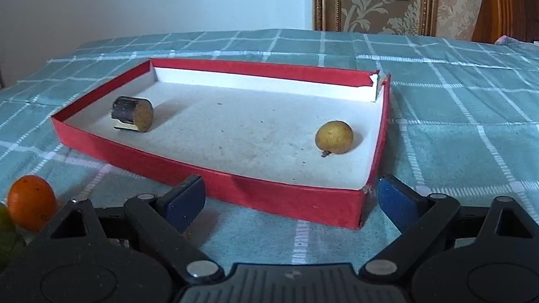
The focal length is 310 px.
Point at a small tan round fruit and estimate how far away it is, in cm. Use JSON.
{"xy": [334, 137], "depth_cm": 23.5}
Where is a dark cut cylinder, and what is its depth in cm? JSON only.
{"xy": [131, 113], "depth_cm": 26.1}
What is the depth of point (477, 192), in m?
0.197
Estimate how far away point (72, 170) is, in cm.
22.3
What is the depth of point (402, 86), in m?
0.375
